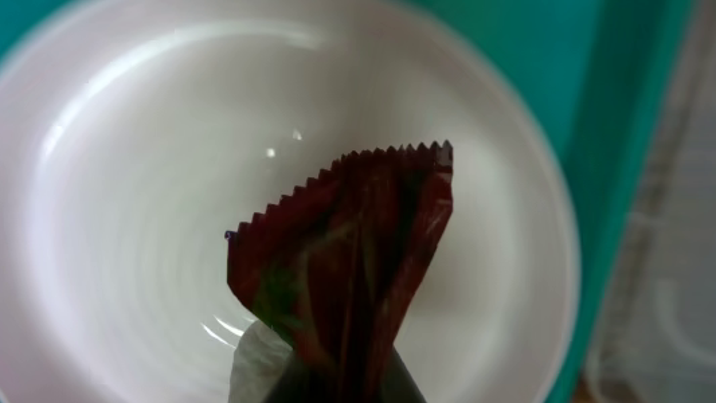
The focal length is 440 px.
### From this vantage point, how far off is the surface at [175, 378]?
5.9 inches

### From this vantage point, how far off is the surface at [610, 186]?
4.9 inches

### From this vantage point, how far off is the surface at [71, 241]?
5.2 inches

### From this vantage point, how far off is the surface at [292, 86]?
4.7 inches

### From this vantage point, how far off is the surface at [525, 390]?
5.5 inches

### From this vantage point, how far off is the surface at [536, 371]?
5.4 inches

